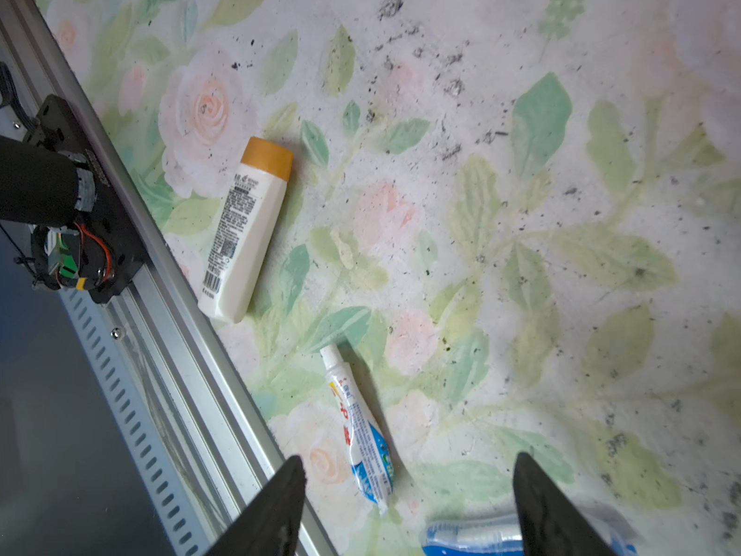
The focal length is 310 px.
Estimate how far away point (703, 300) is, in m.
0.152
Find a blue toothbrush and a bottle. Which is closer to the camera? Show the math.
Blue toothbrush: at (471, 536), depth ~ 17.7 cm
Bottle: at (246, 228), depth ~ 20.8 cm
Depths: 17.7 < 20.8
Answer: blue toothbrush
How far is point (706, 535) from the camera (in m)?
0.152
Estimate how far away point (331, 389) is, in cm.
21.7
